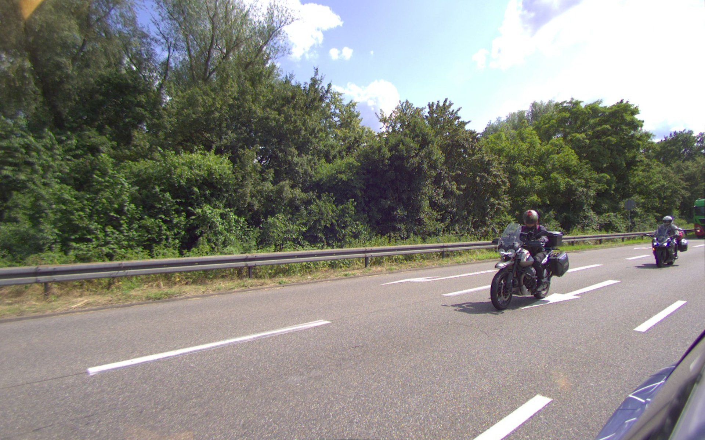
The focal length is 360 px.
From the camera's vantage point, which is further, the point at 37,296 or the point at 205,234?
the point at 205,234

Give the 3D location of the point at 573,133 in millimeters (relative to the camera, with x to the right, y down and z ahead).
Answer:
(21868, -7687, 35311)

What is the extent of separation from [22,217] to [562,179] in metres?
31.7

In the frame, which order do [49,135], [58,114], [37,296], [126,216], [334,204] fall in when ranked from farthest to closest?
1. [58,114]
2. [49,135]
3. [334,204]
4. [126,216]
5. [37,296]

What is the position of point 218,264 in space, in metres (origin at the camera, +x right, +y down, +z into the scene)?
(-3.09, 1.13, 8.69)

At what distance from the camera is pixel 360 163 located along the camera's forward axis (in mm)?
17000

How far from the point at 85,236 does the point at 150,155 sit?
492 centimetres

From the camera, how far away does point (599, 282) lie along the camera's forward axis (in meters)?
8.78

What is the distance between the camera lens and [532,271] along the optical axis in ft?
21.4

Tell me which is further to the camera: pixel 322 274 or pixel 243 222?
pixel 243 222

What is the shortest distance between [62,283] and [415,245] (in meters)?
10.0

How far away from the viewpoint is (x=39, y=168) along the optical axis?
1669 cm

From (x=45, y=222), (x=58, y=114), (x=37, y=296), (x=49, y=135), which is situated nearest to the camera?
(x=37, y=296)

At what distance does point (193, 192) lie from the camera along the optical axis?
12304mm

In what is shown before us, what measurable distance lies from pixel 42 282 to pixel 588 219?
118 feet

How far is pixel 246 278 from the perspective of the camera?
363 inches

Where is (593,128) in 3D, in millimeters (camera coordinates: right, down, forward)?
(24067, -8248, 35670)

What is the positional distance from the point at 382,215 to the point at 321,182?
3.29m

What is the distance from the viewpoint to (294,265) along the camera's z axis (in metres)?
10.8

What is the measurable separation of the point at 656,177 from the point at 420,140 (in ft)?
129

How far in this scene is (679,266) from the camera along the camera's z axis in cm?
1181

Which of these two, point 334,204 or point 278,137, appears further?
point 278,137

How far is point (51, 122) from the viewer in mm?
20004
